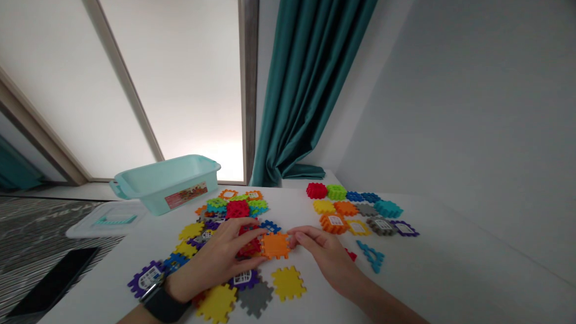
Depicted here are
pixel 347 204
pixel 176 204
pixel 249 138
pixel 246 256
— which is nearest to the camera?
pixel 246 256

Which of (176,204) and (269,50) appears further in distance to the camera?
(269,50)

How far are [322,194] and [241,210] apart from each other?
265 mm

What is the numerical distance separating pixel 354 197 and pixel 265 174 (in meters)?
0.70

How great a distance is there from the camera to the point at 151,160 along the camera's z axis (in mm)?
1133

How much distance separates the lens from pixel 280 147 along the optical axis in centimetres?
98.8

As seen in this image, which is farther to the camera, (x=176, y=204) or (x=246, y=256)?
(x=176, y=204)

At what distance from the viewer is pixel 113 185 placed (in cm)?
31.4

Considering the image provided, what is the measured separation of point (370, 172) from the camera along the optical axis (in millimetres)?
1278

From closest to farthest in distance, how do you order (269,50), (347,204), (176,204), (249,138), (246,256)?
(246,256) → (176,204) → (347,204) → (269,50) → (249,138)

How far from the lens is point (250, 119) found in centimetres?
96.0

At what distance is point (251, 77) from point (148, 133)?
967 mm

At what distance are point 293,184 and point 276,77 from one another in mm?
788

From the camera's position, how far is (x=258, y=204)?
46.8 cm

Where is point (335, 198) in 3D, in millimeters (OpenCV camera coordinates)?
(150, 155, 538)

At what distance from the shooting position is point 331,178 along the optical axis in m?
1.21

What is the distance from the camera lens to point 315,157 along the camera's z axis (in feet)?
4.05

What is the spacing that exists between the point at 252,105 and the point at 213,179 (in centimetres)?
68.9

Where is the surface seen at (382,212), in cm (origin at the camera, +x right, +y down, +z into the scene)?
(27.1, 19.3, 50.7)

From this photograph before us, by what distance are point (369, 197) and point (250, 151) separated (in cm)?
82.8

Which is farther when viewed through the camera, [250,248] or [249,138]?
[249,138]

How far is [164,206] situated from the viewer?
369mm

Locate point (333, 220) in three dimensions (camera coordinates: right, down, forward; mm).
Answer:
(111, 193, 416)
